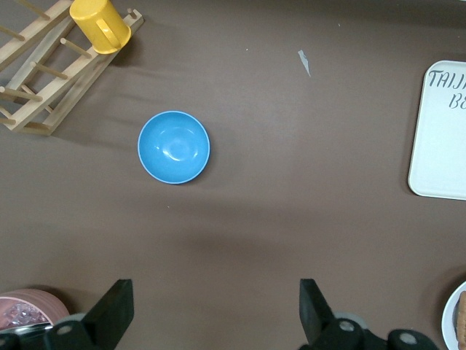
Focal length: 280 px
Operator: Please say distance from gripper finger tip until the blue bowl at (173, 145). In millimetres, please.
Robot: Roughly 429 millimetres
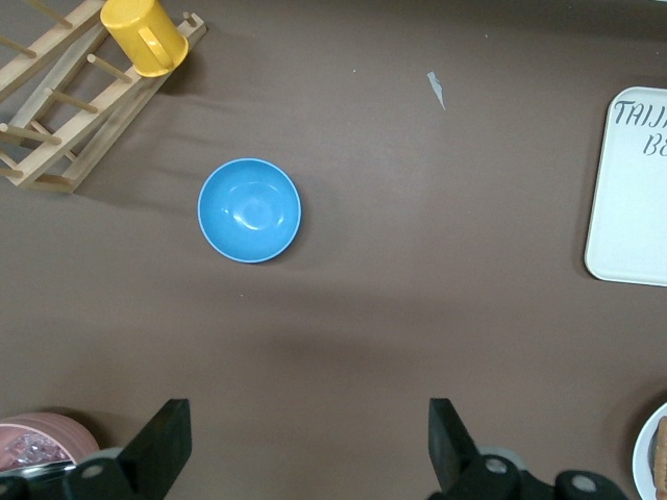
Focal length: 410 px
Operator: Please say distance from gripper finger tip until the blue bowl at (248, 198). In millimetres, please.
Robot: Roughly 430 millimetres
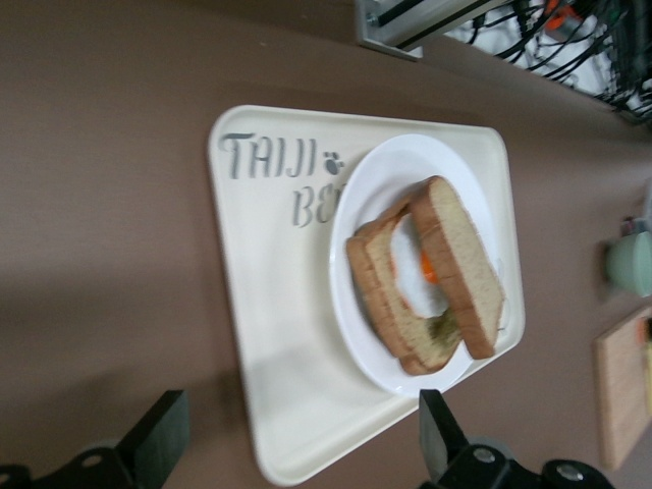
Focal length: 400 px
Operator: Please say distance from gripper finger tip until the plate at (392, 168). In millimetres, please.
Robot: Roughly 238 millimetres
